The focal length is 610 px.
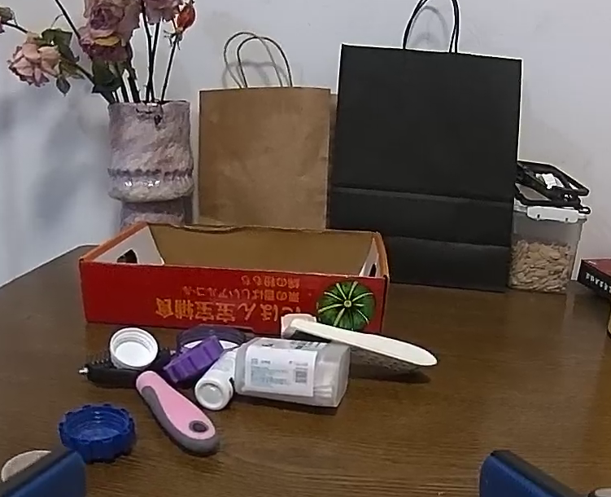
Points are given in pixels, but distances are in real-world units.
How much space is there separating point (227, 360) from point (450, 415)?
7.45 inches

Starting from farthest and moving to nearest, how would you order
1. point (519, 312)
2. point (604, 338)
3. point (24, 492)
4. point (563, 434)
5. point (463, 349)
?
point (519, 312) → point (604, 338) → point (463, 349) → point (563, 434) → point (24, 492)

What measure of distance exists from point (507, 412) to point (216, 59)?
0.701m

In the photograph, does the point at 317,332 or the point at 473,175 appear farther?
the point at 473,175

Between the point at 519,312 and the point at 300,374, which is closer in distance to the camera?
the point at 300,374

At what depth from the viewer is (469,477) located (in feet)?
1.250

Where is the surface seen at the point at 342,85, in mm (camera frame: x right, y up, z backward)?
(52, 224, -808)

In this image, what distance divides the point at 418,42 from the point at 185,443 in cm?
70.8

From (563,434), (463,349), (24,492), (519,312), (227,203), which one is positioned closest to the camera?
(24,492)

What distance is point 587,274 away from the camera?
83.9 centimetres

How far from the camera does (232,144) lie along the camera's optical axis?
0.898 m

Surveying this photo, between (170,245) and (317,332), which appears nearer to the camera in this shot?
(317,332)

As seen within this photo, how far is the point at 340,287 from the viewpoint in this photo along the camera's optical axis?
60.1cm

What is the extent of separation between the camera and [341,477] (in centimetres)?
37.9

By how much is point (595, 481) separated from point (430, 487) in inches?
4.93

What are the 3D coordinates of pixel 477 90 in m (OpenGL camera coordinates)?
(0.232, 0.218, -0.779)

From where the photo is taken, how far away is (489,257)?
2.672ft

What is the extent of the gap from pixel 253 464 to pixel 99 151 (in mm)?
744

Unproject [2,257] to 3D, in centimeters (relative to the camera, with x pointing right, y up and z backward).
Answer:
(-58.2, -0.6, -106.0)

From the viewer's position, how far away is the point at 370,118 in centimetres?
81.0

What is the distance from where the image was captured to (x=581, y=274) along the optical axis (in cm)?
85.3

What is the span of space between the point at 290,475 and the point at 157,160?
58.5 cm

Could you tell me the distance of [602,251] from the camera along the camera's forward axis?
2.974ft
